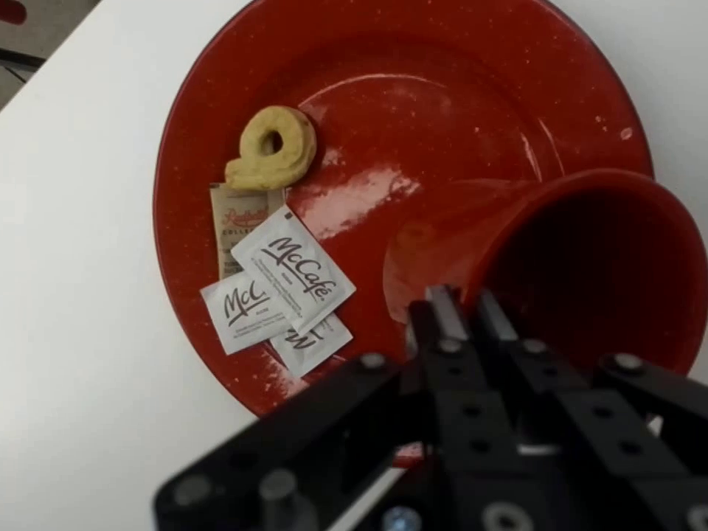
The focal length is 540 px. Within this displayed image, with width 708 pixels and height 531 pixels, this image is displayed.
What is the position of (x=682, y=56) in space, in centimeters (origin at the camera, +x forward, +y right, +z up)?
(24.7, 15.0, 9.6)

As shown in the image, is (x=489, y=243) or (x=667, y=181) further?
(x=667, y=181)

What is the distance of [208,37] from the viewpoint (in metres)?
0.313

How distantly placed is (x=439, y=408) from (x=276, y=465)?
3.1 centimetres

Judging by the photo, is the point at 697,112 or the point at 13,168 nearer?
the point at 697,112

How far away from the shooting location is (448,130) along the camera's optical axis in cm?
27.9

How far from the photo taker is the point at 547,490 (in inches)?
3.36

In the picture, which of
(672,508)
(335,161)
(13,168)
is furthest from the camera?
(13,168)

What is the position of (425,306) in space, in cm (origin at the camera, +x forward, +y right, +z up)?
(16.2, 2.1, -1.2)

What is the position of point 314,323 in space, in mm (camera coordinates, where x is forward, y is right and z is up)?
(311, -23, -33)

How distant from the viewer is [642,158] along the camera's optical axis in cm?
23.8

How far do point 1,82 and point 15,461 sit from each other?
4.795 ft

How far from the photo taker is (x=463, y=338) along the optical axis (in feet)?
0.441

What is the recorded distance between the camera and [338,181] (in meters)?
0.301

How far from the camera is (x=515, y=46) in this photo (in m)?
0.245

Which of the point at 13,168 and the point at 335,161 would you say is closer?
the point at 335,161

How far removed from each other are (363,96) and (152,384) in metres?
0.241

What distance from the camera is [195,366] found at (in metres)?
0.361

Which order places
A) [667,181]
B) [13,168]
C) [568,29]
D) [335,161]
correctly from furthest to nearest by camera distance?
[13,168], [335,161], [667,181], [568,29]

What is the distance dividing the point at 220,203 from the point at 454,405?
243mm

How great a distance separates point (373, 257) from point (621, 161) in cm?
13.2

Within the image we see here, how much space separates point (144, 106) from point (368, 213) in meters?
0.157

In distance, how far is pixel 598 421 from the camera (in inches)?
3.75
